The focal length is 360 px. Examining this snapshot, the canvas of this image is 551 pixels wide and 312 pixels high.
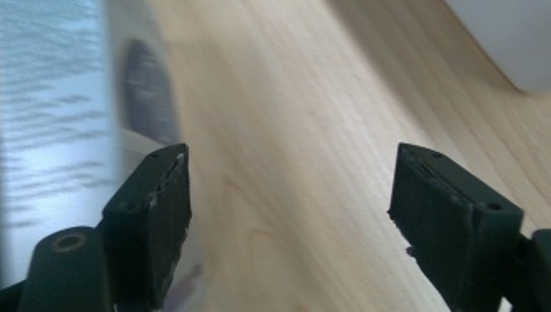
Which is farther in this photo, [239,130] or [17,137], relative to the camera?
[239,130]

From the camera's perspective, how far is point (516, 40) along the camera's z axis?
167 mm

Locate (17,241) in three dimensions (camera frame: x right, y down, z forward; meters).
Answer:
(-0.072, 0.024, 0.098)

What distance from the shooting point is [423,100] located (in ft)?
0.631

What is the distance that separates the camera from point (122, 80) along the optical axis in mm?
114

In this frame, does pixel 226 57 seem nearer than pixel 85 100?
No

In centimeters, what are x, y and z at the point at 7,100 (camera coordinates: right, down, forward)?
(-8.1, -1.7, 10.5)

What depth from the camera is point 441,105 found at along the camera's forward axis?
0.192 metres

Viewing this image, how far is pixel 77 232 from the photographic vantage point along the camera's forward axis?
6.6cm

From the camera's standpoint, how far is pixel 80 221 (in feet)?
0.326

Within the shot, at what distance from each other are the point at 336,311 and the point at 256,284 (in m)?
0.041

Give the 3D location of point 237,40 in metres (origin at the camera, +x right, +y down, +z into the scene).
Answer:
(-0.021, -0.064, 0.198)

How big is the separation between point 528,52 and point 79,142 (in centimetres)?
18.7

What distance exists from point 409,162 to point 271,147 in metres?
0.104

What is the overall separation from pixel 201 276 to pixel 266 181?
5.8 centimetres

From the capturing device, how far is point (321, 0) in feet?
0.657

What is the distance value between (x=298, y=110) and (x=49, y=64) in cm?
11.8

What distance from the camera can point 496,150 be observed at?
0.618ft

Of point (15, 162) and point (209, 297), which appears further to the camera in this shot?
point (209, 297)

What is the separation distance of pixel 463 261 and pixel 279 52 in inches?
5.94

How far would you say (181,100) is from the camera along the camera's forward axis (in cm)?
19.5
